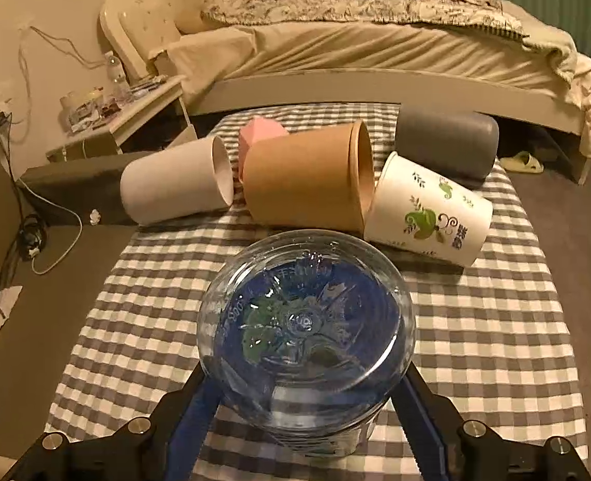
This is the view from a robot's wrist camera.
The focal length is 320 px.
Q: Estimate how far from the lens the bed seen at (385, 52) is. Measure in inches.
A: Approximately 38.7 in
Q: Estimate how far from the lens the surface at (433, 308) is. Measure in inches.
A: Approximately 7.9 in
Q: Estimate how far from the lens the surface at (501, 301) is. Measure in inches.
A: Approximately 7.6 in
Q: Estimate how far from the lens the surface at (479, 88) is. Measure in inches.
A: Approximately 37.2 in
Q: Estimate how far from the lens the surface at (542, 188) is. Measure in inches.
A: Approximately 41.3 in
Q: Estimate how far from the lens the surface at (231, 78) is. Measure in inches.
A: Approximately 45.8 in
